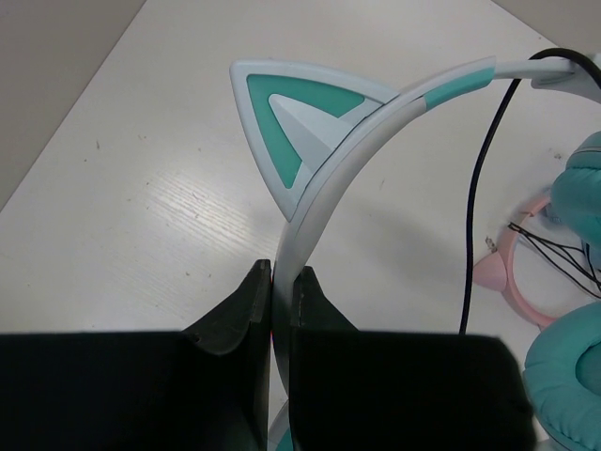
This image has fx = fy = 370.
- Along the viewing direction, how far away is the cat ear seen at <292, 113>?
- ~11.8 cm
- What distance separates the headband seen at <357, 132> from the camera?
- ~11.6 cm
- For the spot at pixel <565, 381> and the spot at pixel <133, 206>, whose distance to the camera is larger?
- The spot at pixel <133, 206>
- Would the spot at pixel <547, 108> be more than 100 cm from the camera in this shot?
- No
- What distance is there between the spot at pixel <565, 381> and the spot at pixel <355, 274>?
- ~31.4 cm
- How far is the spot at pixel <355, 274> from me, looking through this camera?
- ~46.4 cm
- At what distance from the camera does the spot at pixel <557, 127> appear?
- ~51.9 cm
